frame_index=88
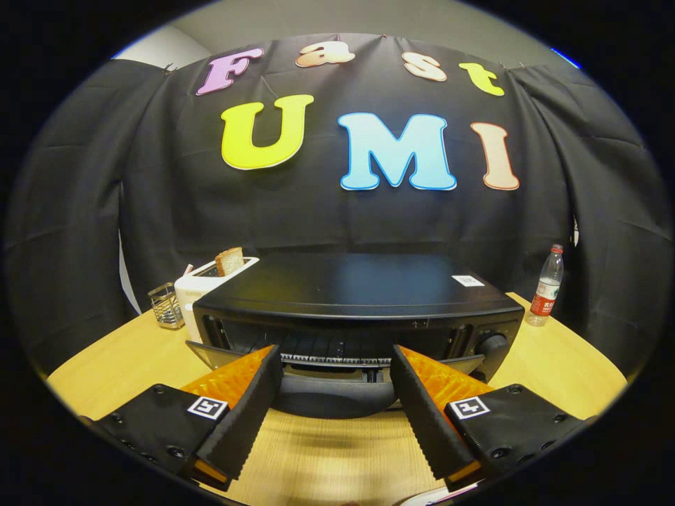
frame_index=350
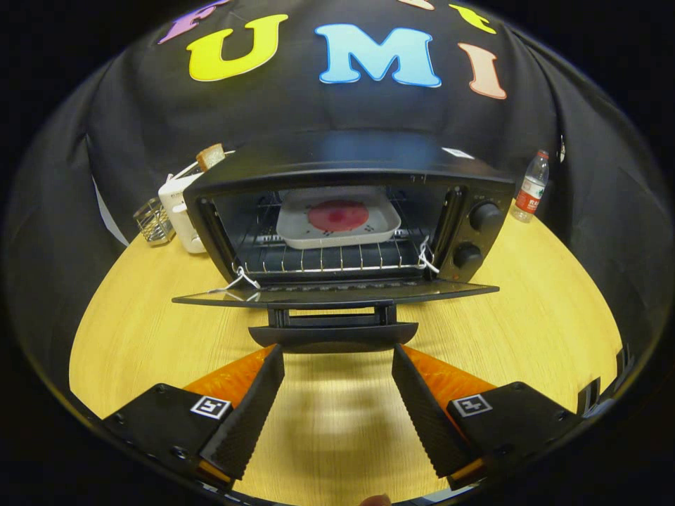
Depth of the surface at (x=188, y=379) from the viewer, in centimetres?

~18.7 centimetres.

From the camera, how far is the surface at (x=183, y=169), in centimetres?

~57.1 centimetres.

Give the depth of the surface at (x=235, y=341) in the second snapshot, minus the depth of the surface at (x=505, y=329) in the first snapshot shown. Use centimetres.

6.4 centimetres.

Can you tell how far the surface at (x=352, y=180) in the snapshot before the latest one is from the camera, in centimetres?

~63.1 centimetres.

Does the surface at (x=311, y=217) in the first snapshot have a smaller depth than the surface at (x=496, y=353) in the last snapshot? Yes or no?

No.

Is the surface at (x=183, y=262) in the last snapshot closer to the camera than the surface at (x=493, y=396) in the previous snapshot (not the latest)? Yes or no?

No.

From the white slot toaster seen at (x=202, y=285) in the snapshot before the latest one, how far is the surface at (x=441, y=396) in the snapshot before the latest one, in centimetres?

~35.1 centimetres.

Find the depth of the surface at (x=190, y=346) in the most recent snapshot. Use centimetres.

~22.3 centimetres.

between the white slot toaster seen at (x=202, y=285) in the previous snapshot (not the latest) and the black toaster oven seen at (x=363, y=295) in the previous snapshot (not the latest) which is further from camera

The white slot toaster.

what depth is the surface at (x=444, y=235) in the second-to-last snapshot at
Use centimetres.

~64.5 centimetres.

